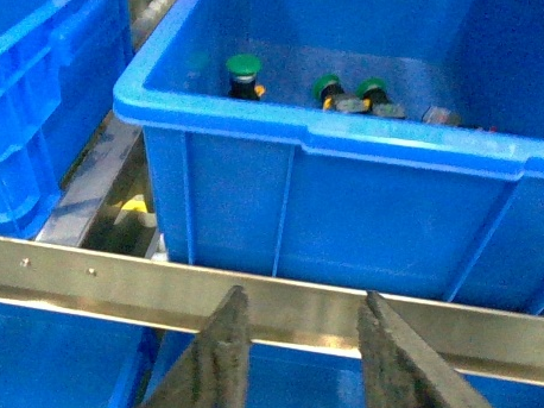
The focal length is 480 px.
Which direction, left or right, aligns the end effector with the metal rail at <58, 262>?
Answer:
left
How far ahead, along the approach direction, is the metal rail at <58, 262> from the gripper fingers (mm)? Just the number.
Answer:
207
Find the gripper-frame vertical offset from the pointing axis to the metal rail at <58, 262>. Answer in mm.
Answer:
down: 151
